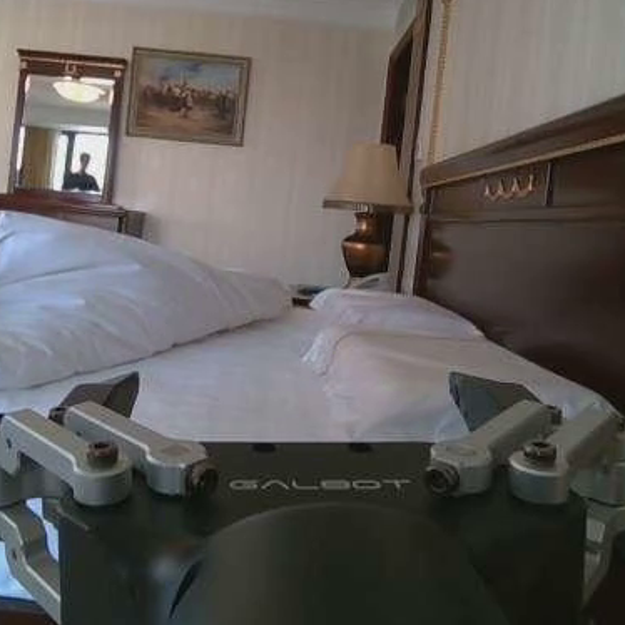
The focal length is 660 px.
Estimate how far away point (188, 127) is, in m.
4.429
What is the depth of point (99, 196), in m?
4.417
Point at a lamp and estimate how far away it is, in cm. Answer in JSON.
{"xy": [370, 188], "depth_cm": 300.7}
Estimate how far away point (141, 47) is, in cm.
442.3
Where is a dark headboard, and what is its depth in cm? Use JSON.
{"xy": [609, 246], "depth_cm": 119.4}
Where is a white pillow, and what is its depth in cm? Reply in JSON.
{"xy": [345, 306], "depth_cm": 200.8}
